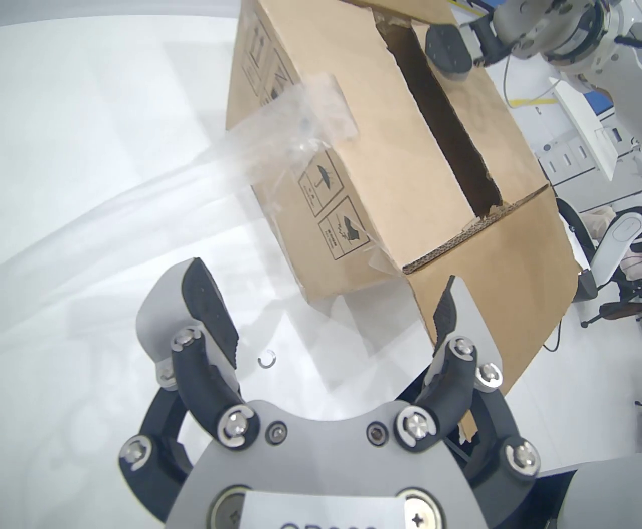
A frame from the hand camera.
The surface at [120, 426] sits 19cm from the camera.
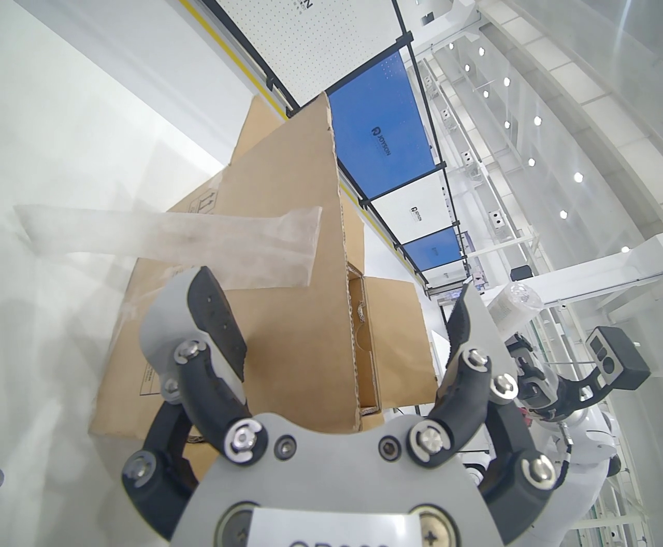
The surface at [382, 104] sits 221cm from the camera.
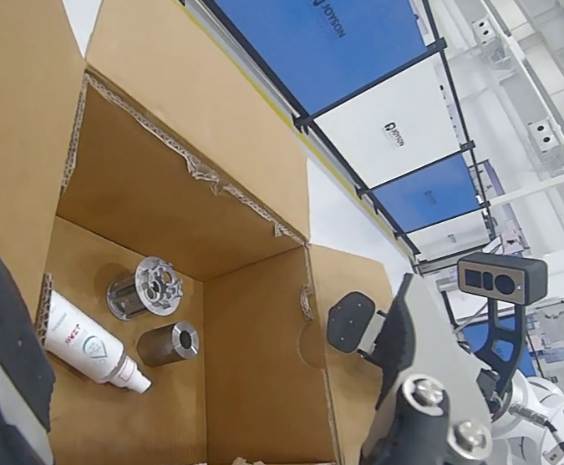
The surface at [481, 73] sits 615cm from the camera.
